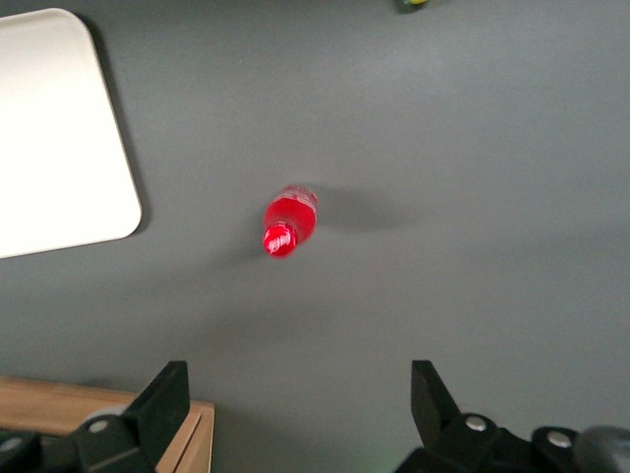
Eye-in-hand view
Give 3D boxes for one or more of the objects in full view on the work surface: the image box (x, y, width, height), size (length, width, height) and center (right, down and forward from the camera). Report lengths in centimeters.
- red bottle: [263, 185, 55, 73], [4.4, 4.1, 17.9], [-2.1, -2.7, 38.6] cm

